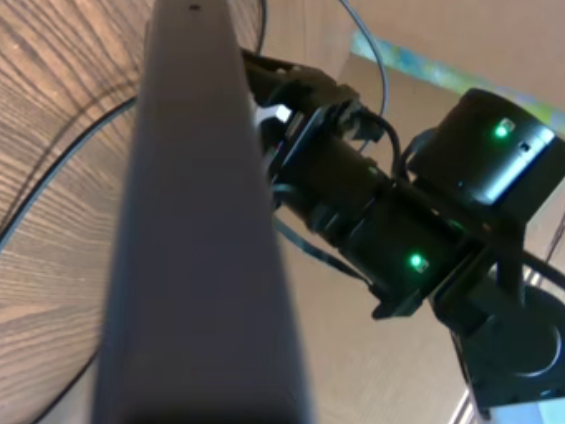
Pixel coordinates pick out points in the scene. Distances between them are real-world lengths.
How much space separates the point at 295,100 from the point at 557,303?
18.2 cm

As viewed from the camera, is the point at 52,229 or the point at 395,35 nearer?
the point at 52,229

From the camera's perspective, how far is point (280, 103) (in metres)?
0.331

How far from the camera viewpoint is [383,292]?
33.6cm

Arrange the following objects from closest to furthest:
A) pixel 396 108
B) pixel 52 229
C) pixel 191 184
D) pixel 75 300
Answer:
1. pixel 191 184
2. pixel 52 229
3. pixel 75 300
4. pixel 396 108

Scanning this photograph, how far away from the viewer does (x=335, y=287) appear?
3.200 feet

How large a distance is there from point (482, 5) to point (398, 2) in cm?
12.0

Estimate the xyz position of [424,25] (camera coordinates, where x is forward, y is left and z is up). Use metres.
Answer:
(0.876, -0.213, 0.285)

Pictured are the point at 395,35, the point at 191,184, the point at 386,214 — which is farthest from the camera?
the point at 395,35

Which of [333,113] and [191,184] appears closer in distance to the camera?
[191,184]

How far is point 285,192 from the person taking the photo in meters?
0.346

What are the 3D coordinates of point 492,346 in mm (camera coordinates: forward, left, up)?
(310, -111, -73)

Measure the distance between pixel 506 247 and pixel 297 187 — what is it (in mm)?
119

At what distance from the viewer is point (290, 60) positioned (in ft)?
2.113

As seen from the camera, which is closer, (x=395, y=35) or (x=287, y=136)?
(x=287, y=136)

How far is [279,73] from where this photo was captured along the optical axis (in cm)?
34.2

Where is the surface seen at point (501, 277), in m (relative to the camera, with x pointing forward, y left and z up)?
(0.314, -0.117, -0.036)

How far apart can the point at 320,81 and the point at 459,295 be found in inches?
6.06

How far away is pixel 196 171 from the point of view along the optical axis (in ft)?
0.236

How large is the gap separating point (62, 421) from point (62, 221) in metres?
0.240

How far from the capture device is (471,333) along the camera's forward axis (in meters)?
0.310

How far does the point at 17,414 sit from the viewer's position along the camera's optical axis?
364 millimetres

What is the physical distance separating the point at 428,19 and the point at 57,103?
719 millimetres
